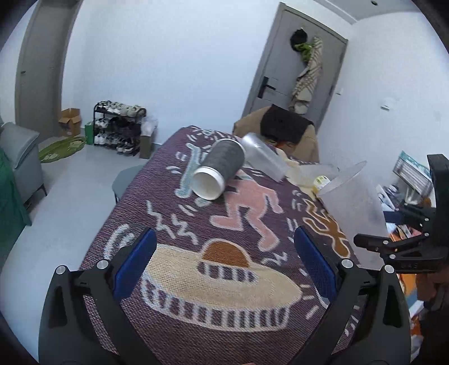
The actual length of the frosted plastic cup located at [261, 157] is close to 163 millimeters.
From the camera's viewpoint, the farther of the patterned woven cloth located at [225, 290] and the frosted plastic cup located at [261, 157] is the frosted plastic cup.
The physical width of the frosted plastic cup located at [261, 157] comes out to 74 millimeters.
